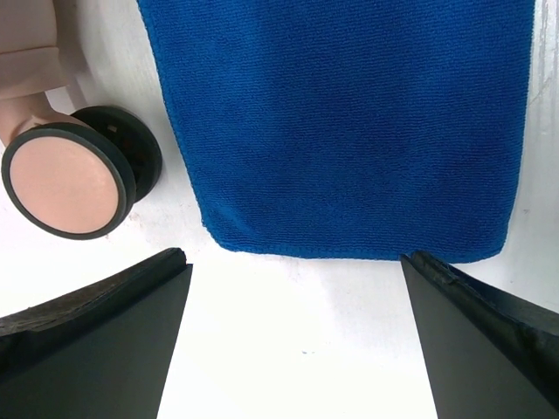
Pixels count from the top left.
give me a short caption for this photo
blue cloth and a pink wheel on a white surface
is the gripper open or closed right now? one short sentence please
the gripper is open.
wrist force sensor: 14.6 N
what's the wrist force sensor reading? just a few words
14.6 N
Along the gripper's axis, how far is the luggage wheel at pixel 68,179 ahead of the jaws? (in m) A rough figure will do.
0.03 m.
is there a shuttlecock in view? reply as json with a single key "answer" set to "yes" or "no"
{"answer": "no"}
